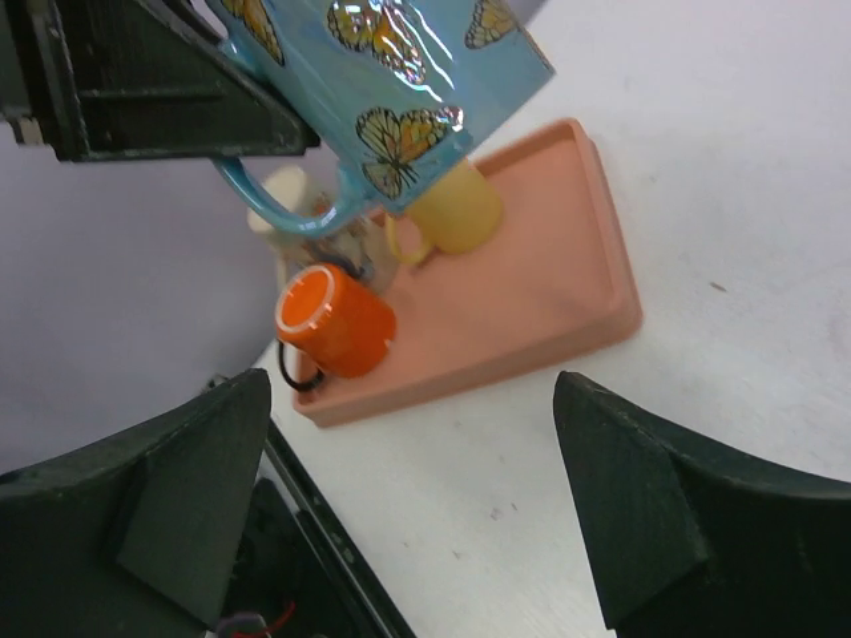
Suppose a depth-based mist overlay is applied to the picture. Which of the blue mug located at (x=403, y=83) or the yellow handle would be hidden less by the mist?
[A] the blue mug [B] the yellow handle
A
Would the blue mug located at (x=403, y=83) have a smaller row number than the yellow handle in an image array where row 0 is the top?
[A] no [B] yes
B
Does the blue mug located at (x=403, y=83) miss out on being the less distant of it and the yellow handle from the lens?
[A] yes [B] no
B
